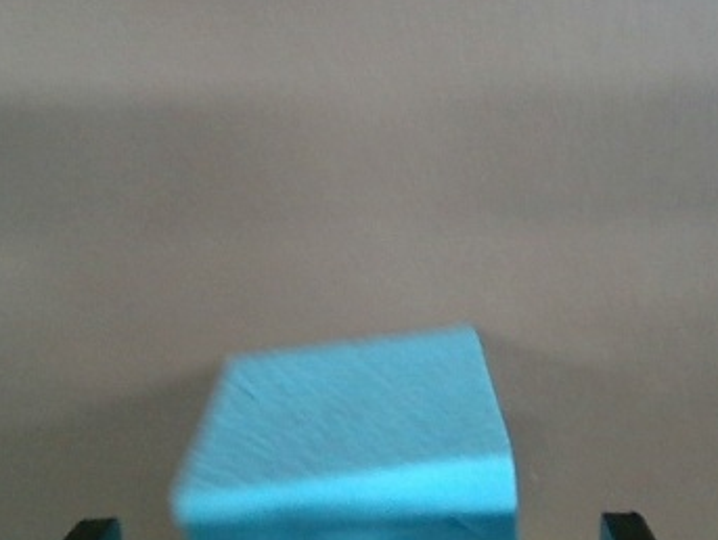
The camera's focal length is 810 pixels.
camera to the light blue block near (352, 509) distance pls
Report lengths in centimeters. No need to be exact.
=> 13 centimeters from the camera.
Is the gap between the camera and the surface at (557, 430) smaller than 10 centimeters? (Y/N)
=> N.
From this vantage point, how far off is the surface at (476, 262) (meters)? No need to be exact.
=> The surface at (476, 262) sits about 0.19 meters away.
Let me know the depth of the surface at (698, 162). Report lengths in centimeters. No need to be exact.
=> Maybe 18 centimeters.
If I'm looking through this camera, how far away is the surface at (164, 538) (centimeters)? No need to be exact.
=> The depth is 21 centimeters.
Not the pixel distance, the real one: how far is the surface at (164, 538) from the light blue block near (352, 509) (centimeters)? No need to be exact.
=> Around 10 centimeters.
